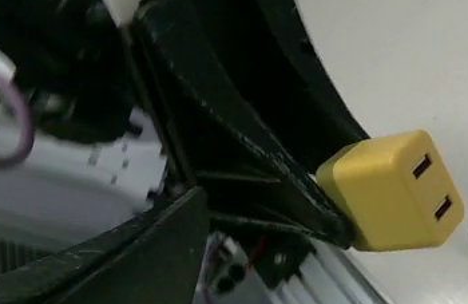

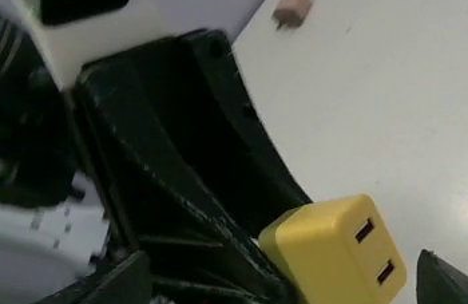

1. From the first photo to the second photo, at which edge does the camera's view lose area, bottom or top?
bottom
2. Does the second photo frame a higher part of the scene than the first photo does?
yes
